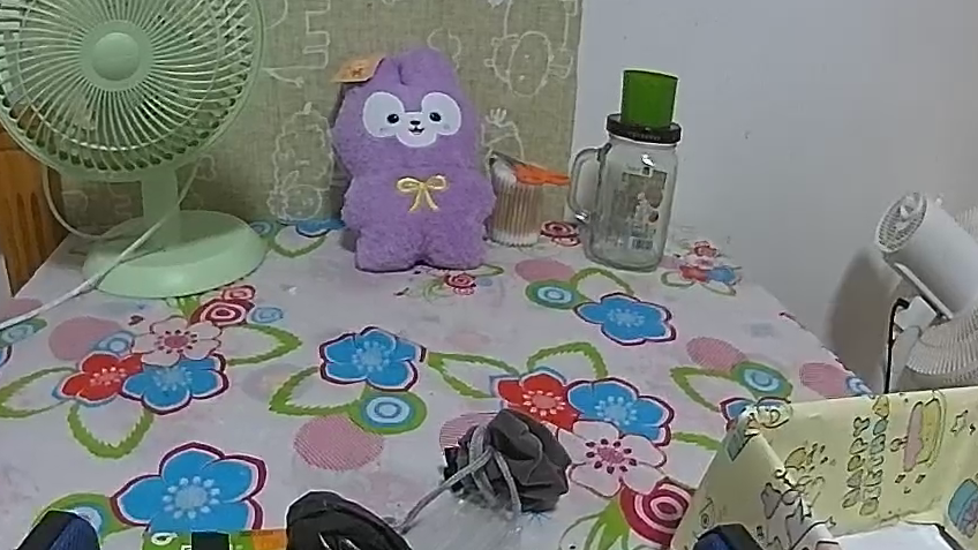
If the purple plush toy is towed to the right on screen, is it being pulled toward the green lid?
Yes.
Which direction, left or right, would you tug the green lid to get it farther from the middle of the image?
Right.
